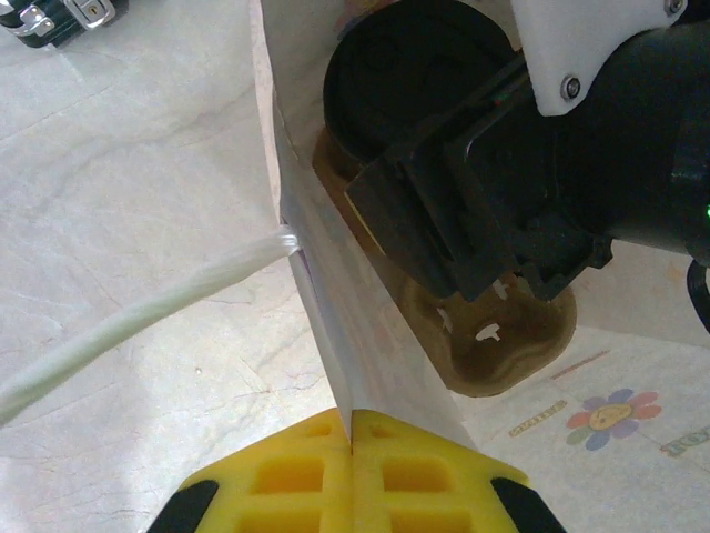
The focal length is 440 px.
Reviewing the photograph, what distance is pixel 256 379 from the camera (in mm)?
326

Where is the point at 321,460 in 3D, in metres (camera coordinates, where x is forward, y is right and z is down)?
(0.070, -0.004, 0.031)

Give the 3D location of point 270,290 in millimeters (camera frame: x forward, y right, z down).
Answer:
(330, -59, 17)

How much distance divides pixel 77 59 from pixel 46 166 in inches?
3.35

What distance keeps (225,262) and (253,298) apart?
1.34 inches

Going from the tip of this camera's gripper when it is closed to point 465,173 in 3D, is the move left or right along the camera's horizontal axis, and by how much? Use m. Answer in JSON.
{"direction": "right", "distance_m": 0.030}

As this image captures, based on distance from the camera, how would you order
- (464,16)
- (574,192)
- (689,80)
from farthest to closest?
(464,16) > (574,192) > (689,80)

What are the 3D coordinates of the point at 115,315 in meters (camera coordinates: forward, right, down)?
(0.321, -0.173, 0.036)

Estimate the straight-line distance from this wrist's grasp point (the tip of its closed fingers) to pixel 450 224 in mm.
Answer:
70

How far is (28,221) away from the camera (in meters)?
0.320

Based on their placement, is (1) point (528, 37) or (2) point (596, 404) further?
(2) point (596, 404)

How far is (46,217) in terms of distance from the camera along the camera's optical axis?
1.054 ft

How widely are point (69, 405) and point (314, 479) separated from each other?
321 millimetres

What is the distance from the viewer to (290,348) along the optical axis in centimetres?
32.9

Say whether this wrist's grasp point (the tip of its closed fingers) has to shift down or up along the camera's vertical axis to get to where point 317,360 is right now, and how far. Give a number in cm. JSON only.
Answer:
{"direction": "down", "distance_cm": 3.5}

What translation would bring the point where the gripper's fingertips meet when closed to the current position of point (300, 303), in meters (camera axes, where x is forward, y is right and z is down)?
(0.239, -0.038, -0.008)

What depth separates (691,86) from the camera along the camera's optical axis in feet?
0.297

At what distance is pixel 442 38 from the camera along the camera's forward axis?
0.630 feet

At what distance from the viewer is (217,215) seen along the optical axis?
1.083 feet

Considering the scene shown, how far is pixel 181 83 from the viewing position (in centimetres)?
33.3

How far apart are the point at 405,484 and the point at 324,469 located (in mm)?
14

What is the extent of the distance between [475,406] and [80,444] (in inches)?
11.53

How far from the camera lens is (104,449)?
316mm

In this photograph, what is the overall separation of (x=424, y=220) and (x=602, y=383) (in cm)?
28.8

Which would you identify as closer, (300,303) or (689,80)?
(689,80)

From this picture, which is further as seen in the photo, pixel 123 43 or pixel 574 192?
pixel 123 43

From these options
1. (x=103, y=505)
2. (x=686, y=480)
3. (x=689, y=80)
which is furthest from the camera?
(x=686, y=480)
